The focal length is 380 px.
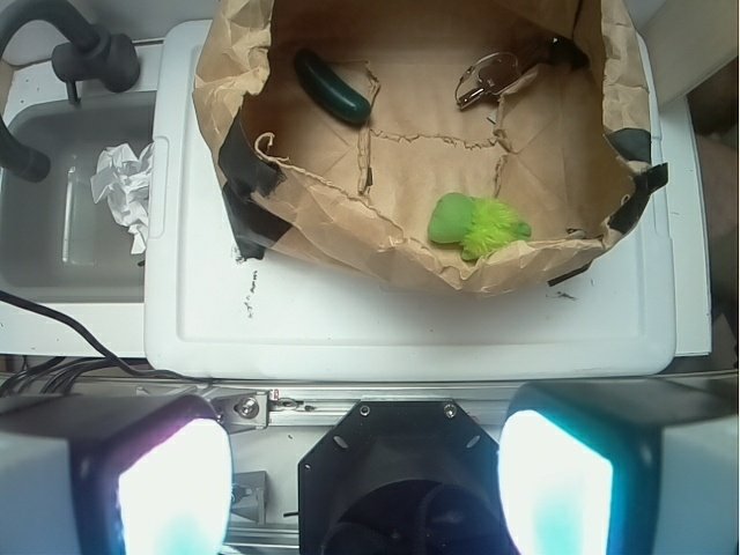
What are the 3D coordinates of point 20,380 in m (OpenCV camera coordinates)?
(-0.280, 0.083, 0.298)

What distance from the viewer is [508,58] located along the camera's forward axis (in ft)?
0.935

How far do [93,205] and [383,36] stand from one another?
0.912 ft

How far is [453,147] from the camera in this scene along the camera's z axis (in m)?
0.293

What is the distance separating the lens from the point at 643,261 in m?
0.280

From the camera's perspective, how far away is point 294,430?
0.280 meters

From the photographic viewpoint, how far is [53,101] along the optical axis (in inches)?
12.69

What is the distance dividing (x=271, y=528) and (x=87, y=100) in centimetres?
38.9

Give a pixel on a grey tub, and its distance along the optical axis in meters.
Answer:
(69, 249), 0.313 meters

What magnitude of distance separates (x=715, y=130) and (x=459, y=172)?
0.756ft

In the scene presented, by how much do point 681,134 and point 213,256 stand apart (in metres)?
0.392

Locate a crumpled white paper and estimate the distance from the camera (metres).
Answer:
[126, 185], 0.315 metres

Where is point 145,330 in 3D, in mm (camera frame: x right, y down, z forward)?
(-159, 36, 289)

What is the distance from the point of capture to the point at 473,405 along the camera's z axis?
0.275 m

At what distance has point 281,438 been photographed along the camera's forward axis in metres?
0.280

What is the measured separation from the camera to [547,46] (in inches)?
11.09
